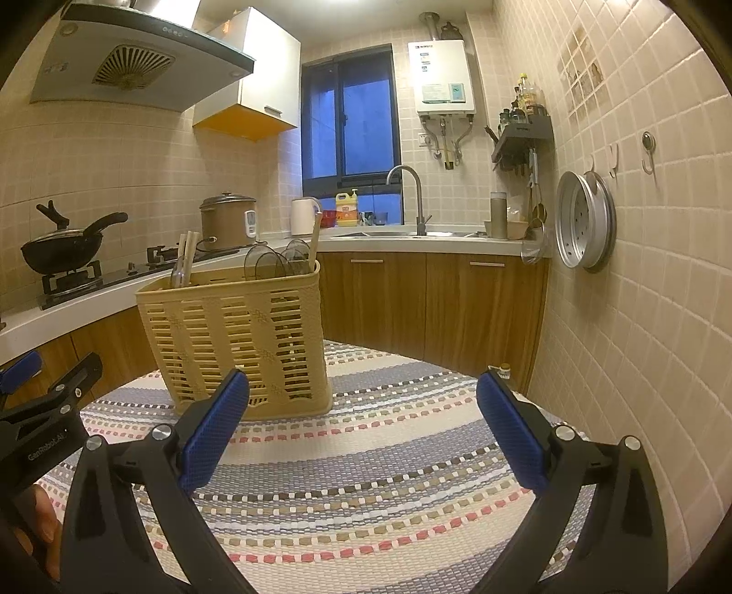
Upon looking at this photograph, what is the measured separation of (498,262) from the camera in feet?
3.33

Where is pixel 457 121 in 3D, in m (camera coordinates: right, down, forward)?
(0.536, -1.031, 1.345)

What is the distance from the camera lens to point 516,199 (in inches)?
44.91

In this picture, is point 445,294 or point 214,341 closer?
point 214,341

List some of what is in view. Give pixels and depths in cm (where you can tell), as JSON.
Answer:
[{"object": "metal steamer tray", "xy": [586, 224]}, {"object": "tan slatted plastic utensil basket", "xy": [238, 338], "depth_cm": 22.8}, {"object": "striped woven cloth", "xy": [389, 471], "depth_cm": 19.8}, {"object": "wooden handle", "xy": [314, 242]}, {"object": "sink tap", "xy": [419, 205], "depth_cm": 145.3}]

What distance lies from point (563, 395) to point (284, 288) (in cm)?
89.3

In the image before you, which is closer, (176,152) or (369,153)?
(176,152)

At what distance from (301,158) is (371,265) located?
1.19m

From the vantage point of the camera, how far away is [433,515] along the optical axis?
0.15m

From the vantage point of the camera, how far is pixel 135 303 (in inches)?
19.11

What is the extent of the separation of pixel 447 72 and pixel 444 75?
0.089 feet

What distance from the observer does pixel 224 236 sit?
3.578ft

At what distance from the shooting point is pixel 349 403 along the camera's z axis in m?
0.29

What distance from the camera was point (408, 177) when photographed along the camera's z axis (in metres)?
1.59

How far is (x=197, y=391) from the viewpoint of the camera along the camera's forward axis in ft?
0.79

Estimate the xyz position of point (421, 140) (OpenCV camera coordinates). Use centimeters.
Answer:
(33.7, -94.9, 148.9)

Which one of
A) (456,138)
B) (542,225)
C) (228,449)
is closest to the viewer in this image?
(228,449)

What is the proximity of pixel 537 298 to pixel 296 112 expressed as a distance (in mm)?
1621
